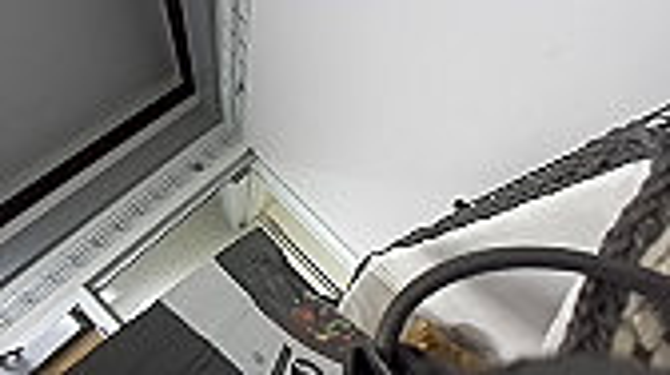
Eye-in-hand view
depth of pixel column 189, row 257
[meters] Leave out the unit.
2.628
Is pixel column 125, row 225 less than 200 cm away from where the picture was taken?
yes
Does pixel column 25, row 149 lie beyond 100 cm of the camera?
yes
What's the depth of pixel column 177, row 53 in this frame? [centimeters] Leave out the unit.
149.2
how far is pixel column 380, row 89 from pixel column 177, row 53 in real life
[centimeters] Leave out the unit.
108.4
